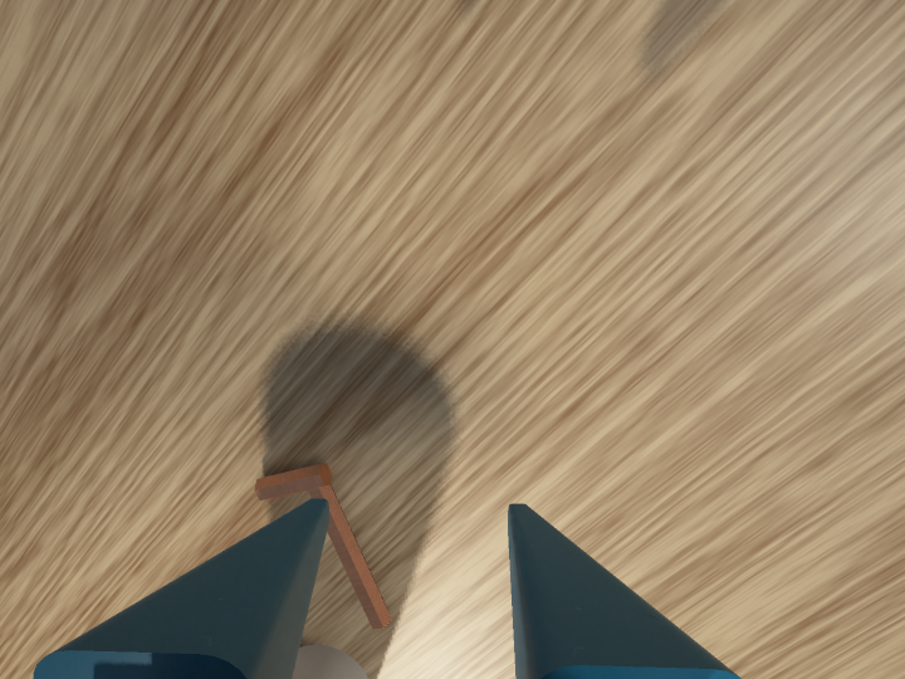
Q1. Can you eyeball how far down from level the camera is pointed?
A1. around 66°

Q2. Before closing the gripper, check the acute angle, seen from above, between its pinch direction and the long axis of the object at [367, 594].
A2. around 68°

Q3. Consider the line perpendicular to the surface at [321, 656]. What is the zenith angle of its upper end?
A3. around 81°

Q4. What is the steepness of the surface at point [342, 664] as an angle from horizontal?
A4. around 81°

